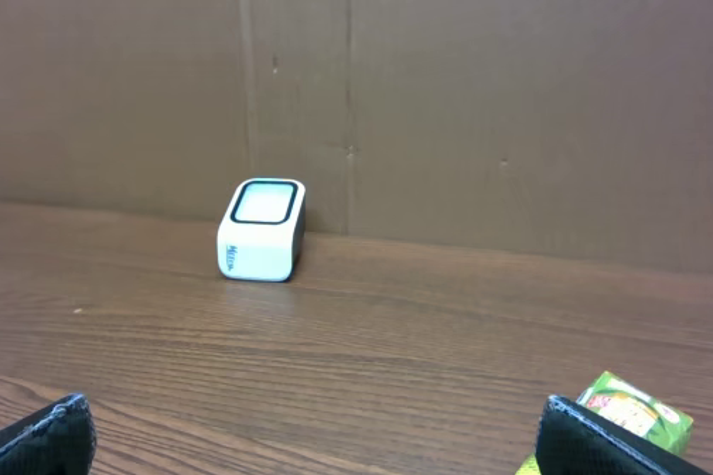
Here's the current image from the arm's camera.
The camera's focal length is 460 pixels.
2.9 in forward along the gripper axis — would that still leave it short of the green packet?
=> Yes.
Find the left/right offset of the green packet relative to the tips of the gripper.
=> 7.6 in to the right.
